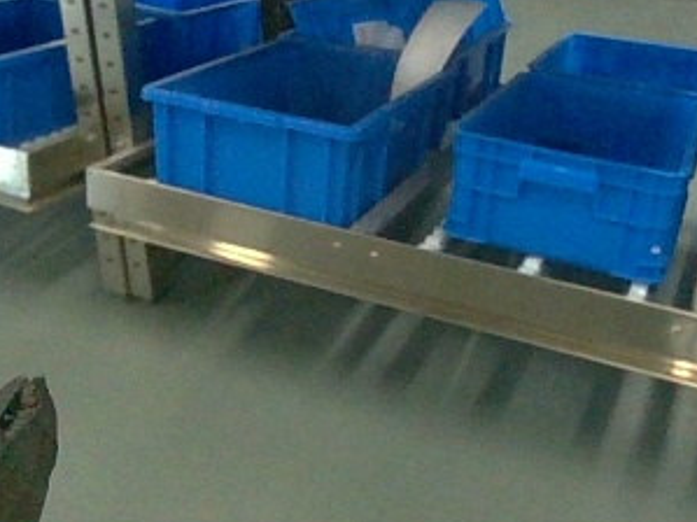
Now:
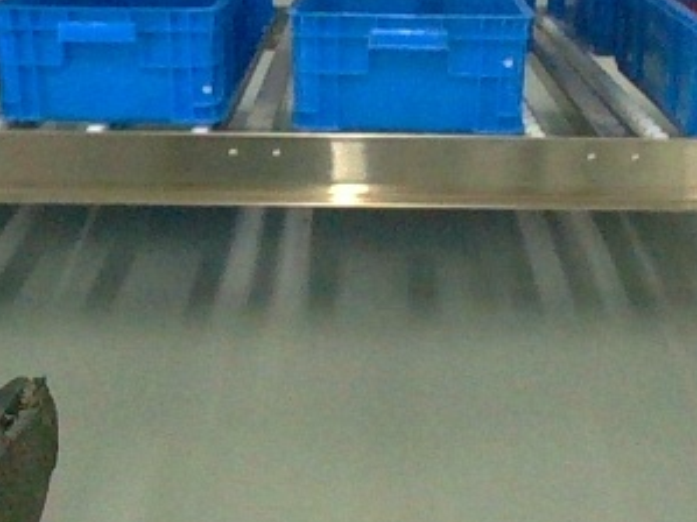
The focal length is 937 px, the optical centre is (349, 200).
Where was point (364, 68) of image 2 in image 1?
out of view
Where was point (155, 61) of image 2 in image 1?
[608, 212]
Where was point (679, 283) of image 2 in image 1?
out of view
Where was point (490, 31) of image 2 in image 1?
out of view
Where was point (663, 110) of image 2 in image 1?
out of view
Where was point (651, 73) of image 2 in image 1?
out of view
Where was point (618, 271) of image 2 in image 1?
out of view
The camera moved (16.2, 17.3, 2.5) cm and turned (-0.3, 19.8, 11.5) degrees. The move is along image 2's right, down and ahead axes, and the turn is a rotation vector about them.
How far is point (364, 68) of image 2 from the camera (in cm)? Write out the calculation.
Same point in image 1: out of view, so can't triangulate
Depth ~ 122.8 cm
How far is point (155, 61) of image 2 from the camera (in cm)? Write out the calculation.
Same point in image 1: (608, 212)
Lens distortion: small
Without the rotation = (608, 212) rotated by (0.3, -19.8, -11.5) degrees = (277, 189)
Parallax in y = 189 - 61 = 128 px
Pixels from centre = 189 - 200 = -11 px
Depth = (focal length * move down - pixels from centre * move ahead) / parallax = (937 * 17.3 - (-11) * 2.5) / 128 = (16210.1 - (-27.5)) / 128 = 16237.6 / 128 = 126.9 cm
